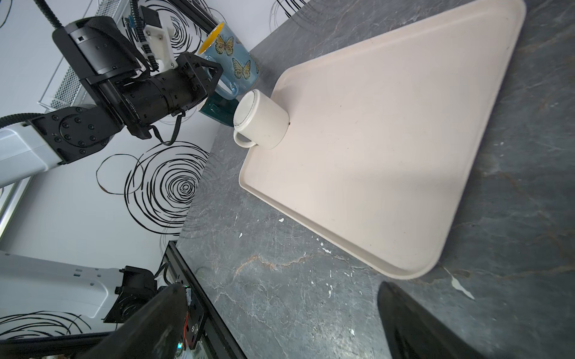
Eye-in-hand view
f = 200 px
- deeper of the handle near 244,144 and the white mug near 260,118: handle
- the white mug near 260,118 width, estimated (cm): 10
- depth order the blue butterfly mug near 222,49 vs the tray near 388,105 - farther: blue butterfly mug
